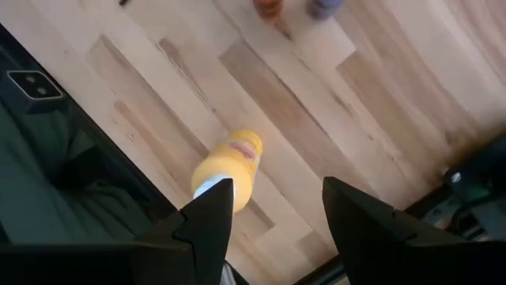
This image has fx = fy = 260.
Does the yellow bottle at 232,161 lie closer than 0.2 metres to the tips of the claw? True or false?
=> True.
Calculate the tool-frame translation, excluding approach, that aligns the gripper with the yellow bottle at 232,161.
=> Left: 0.030 metres, down: 0.028 metres.
